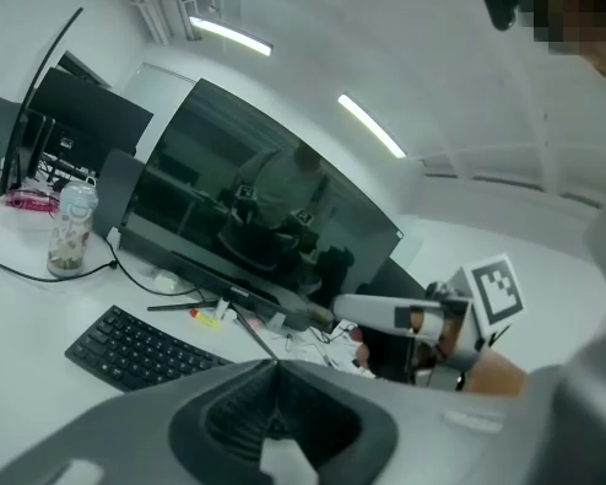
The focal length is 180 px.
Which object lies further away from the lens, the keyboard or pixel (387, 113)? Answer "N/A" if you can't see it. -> pixel (387, 113)
